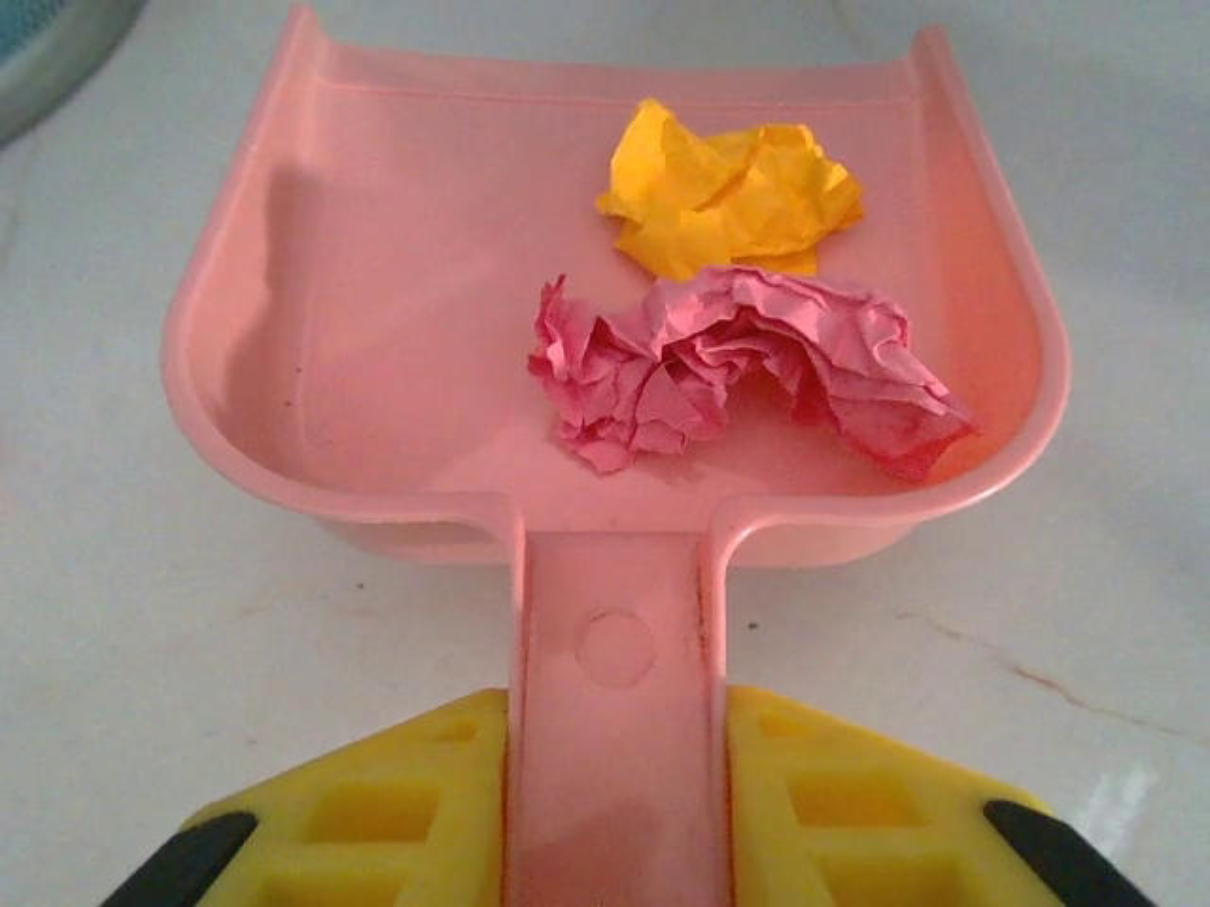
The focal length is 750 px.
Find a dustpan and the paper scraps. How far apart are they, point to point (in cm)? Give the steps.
Dustpan: at (379, 322), depth ≈ 14.7 cm
Paper scraps: at (728, 189), depth ≈ 14.9 cm
Gap in the image plane ≈ 7.5 cm
Depth gap = 14.9 - 14.7 = 0.2 cm
Distance = √(gap in the image plane² + depth gap²) = √(7.5² + 0.2²) = 7.5 cm
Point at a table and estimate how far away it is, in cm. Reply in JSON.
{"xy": [1059, 624], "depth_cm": 15.2}
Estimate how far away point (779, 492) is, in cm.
13.5
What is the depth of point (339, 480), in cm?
13.6
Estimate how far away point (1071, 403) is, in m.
0.171
